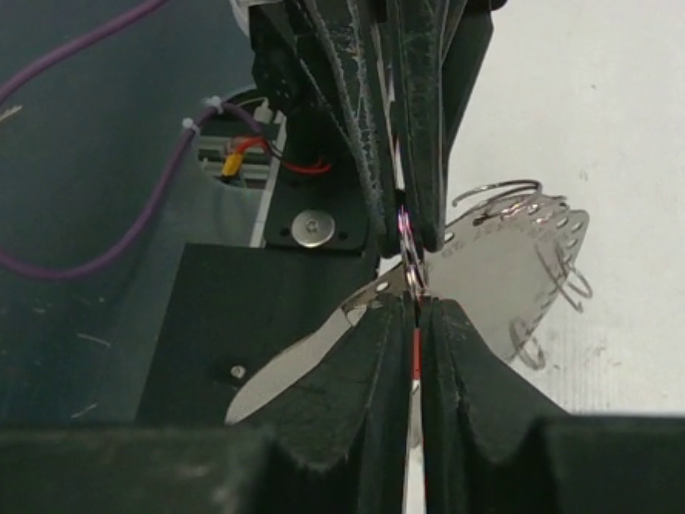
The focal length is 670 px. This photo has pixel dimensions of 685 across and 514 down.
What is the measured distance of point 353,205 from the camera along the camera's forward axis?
0.468m

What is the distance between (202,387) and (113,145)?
0.698 ft

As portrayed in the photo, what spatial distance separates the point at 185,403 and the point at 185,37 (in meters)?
0.314

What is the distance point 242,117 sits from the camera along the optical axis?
52.1cm

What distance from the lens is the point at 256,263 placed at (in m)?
0.461

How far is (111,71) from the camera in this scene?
566 mm

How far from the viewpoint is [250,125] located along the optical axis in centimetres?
51.7

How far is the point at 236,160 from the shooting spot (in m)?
0.489

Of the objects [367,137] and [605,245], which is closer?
[367,137]

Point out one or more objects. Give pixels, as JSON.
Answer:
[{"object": "key", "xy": [414, 356]}, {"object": "keyring", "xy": [521, 183]}]

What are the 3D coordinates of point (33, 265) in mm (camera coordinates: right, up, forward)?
(-209, -5, 487)

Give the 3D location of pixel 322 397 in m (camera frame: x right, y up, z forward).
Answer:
(-0.002, -0.018, 0.089)

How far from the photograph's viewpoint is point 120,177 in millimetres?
513

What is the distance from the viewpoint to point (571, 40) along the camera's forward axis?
1.729 feet

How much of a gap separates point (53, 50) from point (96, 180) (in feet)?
0.491

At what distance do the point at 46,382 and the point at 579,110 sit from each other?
1.358 ft

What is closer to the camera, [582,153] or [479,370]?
[479,370]

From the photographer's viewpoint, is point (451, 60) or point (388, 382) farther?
point (451, 60)
